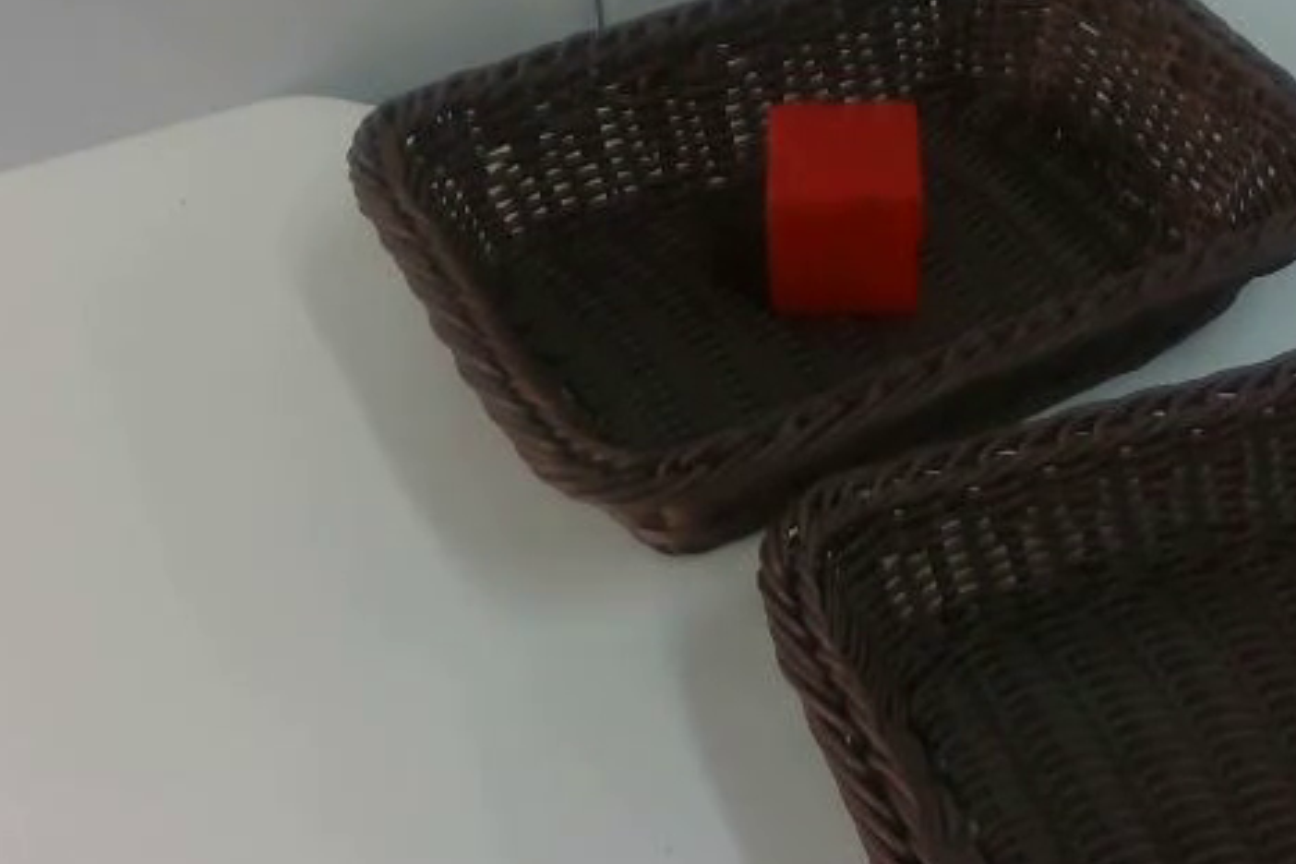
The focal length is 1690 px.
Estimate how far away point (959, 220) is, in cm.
60.2
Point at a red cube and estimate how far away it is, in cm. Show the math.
Location: (843, 159)
Opposite edges: (846, 103), (846, 314)
Size in pixels = 314 − 103 = 211 px
True size ≈ 6.8 cm
Depth = focal length × true size ÷ size in pixels = 1690 × 6.8 ÷ 211 = 54.5 cm
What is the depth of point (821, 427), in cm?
46.7
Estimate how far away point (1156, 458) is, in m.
0.491
